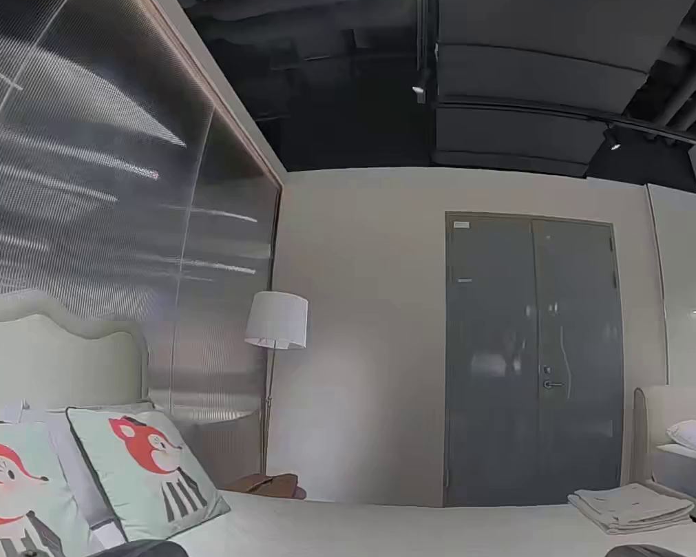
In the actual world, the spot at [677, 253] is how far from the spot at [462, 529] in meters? Around 3.25 m.
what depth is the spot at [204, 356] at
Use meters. Around 2.11 m.
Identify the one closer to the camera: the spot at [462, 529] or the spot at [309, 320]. The spot at [462, 529].
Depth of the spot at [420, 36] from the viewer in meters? Around 1.92 m.
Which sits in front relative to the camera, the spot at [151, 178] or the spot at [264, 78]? The spot at [151, 178].
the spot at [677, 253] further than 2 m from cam Yes.
